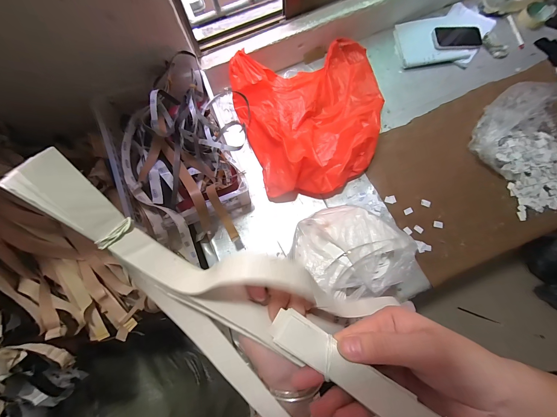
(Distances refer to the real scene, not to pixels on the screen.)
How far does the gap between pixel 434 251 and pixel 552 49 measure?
32.02 inches

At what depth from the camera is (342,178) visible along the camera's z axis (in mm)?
673

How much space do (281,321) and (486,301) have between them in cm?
164.3

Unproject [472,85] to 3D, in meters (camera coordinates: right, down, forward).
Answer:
(0.629, -0.402, 0.783)

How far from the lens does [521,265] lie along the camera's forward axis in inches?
51.00

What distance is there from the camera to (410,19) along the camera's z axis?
0.846m

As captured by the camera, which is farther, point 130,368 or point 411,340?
point 130,368

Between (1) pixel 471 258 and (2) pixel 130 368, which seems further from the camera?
(2) pixel 130 368

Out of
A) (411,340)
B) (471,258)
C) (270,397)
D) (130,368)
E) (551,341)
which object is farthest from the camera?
(551,341)

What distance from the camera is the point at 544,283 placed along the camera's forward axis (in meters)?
1.263

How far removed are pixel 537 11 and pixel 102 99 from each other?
140.8 centimetres

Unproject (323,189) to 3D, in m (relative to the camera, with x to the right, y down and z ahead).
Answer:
(0.128, -0.055, 0.681)

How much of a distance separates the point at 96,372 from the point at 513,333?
1956mm

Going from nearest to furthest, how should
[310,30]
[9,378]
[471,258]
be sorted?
1. [9,378]
2. [471,258]
3. [310,30]

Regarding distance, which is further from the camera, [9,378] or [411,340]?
[9,378]

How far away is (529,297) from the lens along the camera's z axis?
1.294 metres

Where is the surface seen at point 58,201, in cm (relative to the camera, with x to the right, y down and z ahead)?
(-13.7, -0.5, 15.0)

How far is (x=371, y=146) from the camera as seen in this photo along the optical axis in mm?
689

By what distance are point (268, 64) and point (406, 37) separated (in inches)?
19.25

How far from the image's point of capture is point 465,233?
0.663m

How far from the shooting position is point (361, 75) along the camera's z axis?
0.770m

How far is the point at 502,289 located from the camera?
51.47 inches

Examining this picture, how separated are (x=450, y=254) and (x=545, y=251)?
1071 mm
